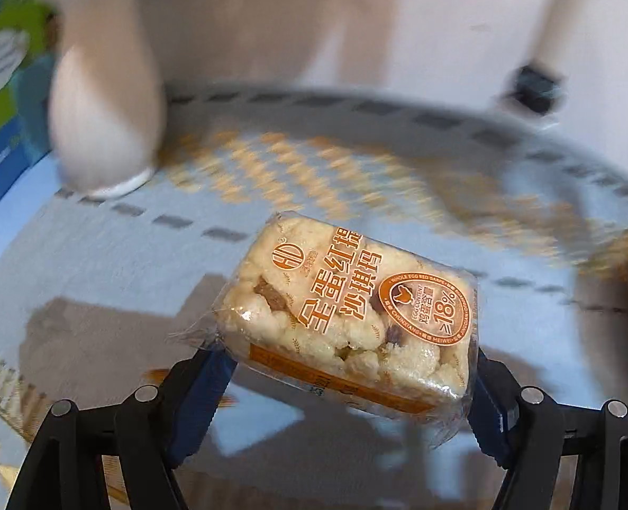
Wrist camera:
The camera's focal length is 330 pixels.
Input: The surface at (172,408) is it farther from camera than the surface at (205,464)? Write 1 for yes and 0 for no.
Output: 0
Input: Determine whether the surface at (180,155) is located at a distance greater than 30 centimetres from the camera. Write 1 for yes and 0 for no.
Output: 0
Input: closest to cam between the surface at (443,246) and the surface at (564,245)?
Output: surface at (443,246)
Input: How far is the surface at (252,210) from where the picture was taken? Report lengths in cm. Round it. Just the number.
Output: 19
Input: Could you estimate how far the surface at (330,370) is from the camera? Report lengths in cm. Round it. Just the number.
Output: 8
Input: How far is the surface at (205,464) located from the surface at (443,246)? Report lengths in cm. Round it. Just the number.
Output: 16
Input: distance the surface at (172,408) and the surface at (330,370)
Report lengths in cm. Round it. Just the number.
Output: 4
